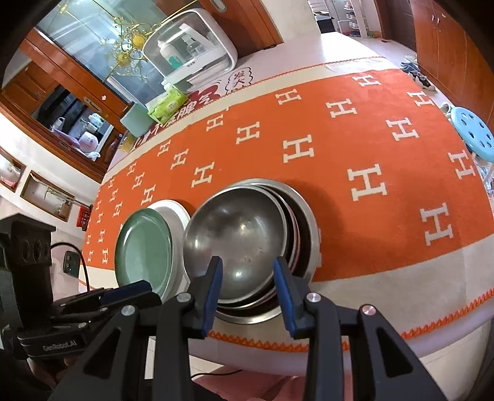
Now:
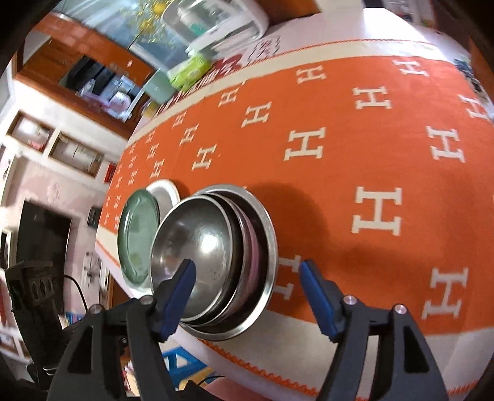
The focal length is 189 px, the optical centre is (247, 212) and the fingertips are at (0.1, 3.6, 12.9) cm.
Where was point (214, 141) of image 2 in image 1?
[210, 159]
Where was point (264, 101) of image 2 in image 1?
[252, 121]
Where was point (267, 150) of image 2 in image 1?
[267, 158]
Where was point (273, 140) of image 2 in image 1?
[269, 150]
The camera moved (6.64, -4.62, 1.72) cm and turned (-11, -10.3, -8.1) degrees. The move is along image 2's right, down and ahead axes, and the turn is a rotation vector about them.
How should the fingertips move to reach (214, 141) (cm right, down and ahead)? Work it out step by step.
Same point in image 1: (210, 159)
Lens distortion: small
Without the rotation = (210, 159) rotated by (11, 10.3, 8.1) degrees = (254, 116)
Disparity in x = 254 - 214 = 40 px
Pixels from centre = 254 - 247 = 7 px
Depth = (focal length · move right - pixels from centre · move ahead) / disparity = (189 · 6.64 - 7 · 1.72) / 40 = (1254.96 - 12.04) / 40 = 1242.92 / 40 = 31.1 cm
Right of the camera ≈ -5.8 cm
Down from the camera ≈ -12.5 cm
From the fingertips = (right, down, depth) - fingertips = (-5.8, -12.5, 31.1) - (0.1, 3.6, 12.9) = (-5.9, -16.1, 18.2) cm
Between the fingers? no
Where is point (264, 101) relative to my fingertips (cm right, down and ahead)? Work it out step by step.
Same point in image 1: (252, 121)
Lens distortion: large, but it has little effect on this depth
Without the rotation = (252, 121) rotated by (11, 10.3, 8.1) degrees = (307, 72)
Disparity in x = 307 - 264 = 43 px
Pixels from centre = 307 - 247 = 60 px
Depth = (focal length · move right - pixels from centre · move ahead) / disparity = (189 · 6.64 - 60 · 1.72) / 43 = (1254.96 - 103.2) / 43 = 1151.76 / 43 = 26.8 cm
Right of the camera ≈ 2.7 cm
Down from the camera ≈ -18.1 cm
From the fingertips = (right, down, depth) - fingertips = (2.7, -18.1, 26.8) - (0.1, 3.6, 12.9) = (2.6, -21.7, 13.9) cm
Between the fingers? no
